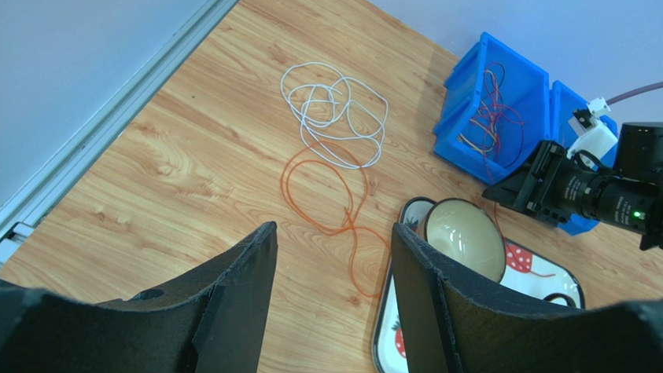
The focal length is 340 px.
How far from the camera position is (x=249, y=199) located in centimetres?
43.4

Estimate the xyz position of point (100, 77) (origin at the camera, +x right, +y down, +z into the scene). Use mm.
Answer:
(-281, -133, 413)

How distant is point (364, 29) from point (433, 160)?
0.298 m

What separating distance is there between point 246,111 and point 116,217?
0.215 m

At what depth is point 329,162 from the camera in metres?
0.501

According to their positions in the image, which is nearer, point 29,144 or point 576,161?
point 29,144

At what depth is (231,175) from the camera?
0.439 meters

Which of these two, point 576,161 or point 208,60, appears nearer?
point 576,161

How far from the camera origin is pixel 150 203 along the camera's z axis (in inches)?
15.28

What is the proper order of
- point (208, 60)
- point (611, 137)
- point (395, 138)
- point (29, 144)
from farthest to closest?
point (395, 138), point (208, 60), point (611, 137), point (29, 144)

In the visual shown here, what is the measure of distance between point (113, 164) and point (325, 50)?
0.385 metres

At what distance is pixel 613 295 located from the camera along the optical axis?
23.71 inches

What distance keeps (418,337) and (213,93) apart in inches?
18.21

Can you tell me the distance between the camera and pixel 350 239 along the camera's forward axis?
0.460 m

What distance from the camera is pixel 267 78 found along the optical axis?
0.526 m

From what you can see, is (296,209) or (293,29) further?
(293,29)

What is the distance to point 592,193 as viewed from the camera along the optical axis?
0.390m

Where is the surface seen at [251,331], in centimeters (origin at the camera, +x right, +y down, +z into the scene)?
(-2.4, 4.4, 10.2)

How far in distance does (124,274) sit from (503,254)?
1.513 ft

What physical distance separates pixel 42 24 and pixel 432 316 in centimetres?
41.4

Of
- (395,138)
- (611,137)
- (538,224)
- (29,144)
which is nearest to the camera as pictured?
(29,144)

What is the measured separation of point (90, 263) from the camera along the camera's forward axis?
1.127 ft

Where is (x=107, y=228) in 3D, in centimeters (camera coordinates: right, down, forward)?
(-23.9, 4.5, 36.2)
